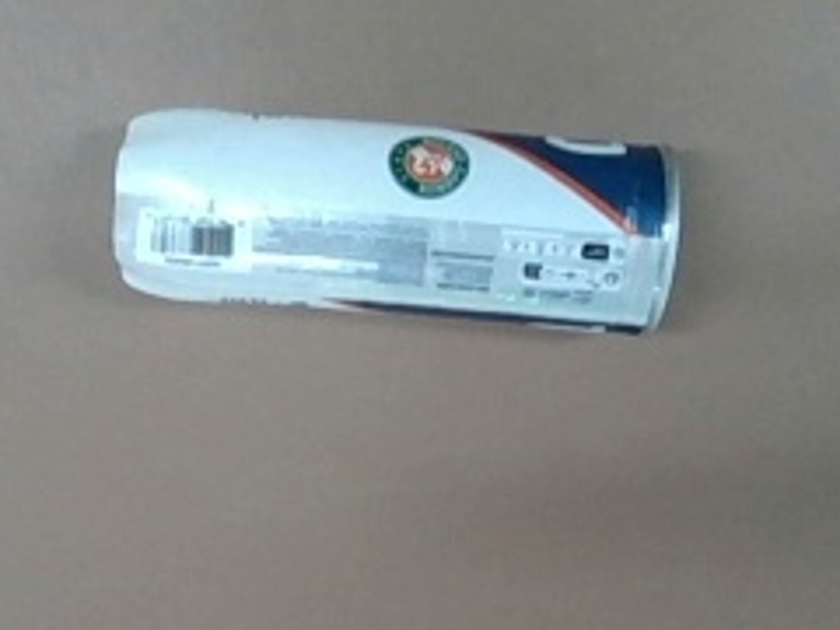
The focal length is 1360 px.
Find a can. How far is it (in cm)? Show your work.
Location: (337, 215)
Endpoints: (118, 199), (676, 240)
Span in the image = √((676 − 118)² + (240 − 199)²) = 560 px
Real span ≈ 20.8 cm
Depth = focal length × real span ÷ span in the image = 1360 × 20.8 ÷ 560 = 50.5 cm
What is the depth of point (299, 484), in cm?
59.8
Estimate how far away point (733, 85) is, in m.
0.558
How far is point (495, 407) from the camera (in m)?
0.588
